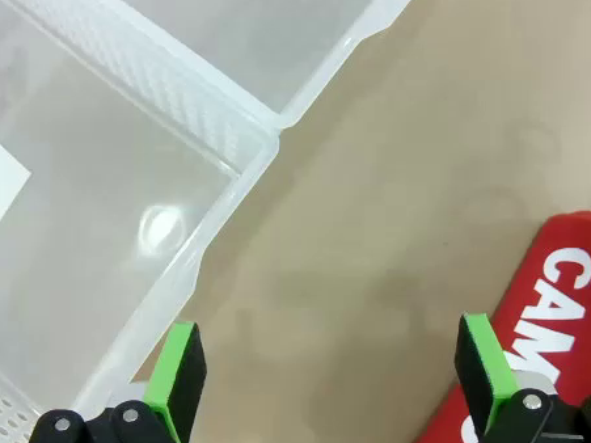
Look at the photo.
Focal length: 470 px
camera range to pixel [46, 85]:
25.1 centimetres.
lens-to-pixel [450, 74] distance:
27.9 centimetres.
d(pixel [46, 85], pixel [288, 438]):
25.0 centimetres.
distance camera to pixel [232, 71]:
26.3 centimetres.
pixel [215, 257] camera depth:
25.6 centimetres.
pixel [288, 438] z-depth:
25.1 centimetres.
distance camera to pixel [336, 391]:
25.6 centimetres.
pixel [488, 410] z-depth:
9.8 centimetres.
